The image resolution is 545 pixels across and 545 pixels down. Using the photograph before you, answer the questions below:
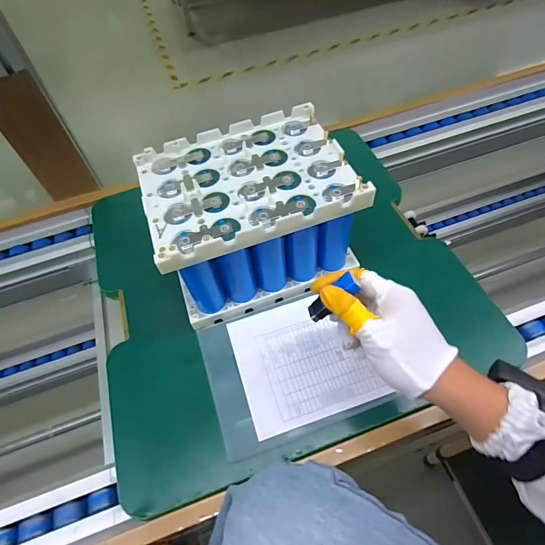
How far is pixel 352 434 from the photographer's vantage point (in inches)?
16.24

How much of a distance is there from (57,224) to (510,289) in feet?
5.729

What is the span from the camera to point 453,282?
0.516m

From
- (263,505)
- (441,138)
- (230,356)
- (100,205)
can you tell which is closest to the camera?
(263,505)

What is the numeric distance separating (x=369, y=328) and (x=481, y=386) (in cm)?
9.8

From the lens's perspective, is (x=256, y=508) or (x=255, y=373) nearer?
(x=256, y=508)

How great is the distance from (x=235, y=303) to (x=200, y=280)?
7.7cm

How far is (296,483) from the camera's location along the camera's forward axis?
277 millimetres

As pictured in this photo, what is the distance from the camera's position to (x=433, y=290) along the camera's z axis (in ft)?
1.730

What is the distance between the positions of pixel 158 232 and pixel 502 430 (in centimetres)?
35.5

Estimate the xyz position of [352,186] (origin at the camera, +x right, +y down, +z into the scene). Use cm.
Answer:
(8.7, -9.4, 40.5)

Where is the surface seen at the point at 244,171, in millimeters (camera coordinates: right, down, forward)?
(-33, -120, 440)

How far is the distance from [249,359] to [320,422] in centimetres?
11.2

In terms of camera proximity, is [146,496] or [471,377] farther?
[146,496]

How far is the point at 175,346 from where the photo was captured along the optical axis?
0.482 meters

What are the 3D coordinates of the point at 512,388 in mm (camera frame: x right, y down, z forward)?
(191, 93, 294)

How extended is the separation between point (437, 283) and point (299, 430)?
0.285 metres

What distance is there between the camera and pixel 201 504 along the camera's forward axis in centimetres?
38.7

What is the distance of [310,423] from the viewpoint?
1.362 feet

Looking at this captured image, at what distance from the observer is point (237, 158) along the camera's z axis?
17.63 inches

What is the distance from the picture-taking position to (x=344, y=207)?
39.0 cm

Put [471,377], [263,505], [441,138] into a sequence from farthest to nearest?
[441,138]
[471,377]
[263,505]

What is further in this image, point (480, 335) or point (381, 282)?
point (480, 335)
